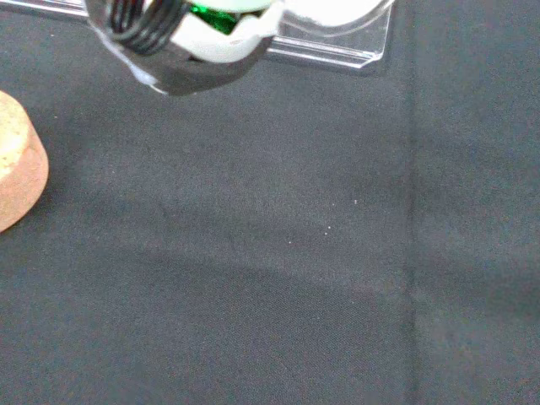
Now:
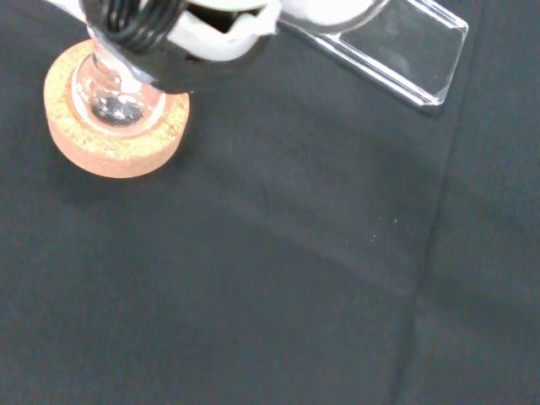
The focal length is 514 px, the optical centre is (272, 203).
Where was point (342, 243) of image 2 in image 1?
[284, 247]
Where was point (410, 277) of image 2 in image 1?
[392, 266]
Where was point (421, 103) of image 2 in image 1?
[359, 65]
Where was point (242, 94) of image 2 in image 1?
[124, 112]
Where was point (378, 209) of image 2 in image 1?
[326, 194]
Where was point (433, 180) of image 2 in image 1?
[395, 142]
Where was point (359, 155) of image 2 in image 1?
[287, 140]
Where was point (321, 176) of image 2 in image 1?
[241, 175]
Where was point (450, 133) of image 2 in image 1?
[404, 87]
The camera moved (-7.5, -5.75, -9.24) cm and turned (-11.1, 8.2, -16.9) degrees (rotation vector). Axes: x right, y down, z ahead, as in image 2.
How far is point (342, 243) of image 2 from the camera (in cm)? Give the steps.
In image 1: (284, 247)
Lens distortion: small
Without the rotation = (284, 247) rotated by (11.1, -8.2, 16.9) degrees = (212, 139)
Parallax in x = 212 − 342 = -130 px
Pixels from centre = 212 − 272 = -60 px
Depth = (focal length × move right − pixels from centre × move ahead) / parallax = (514 × (-7.5) − (-60) × (-9.24)) / (-130) = (-3855 − 554.4) / (-130) = -4409.4 / (-130) = 33.9 cm
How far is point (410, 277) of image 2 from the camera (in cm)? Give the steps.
In image 1: (392, 266)
Lens distortion: small
Without the rotation = (392, 266) rotated by (11.1, -8.2, 16.9) degrees = (308, 188)
Parallax in x = 308 − 410 = -102 px
Pixels from centre = 308 − 272 = 36 px
Depth = (focal length × move right − pixels from centre × move ahead) / parallax = (514 × (-7.5) − 36 × (-9.24)) / (-102) = (-3855 − (-332.64)) / (-102) = -3522.36 / (-102) = 34.5 cm
